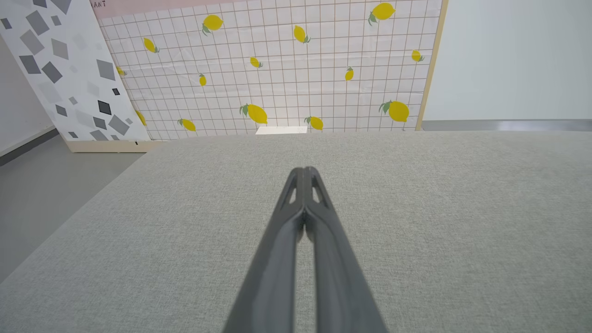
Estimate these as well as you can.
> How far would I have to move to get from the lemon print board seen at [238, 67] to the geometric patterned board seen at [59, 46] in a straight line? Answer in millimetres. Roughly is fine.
782 millimetres
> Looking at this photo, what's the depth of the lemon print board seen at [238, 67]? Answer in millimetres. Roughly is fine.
876 millimetres
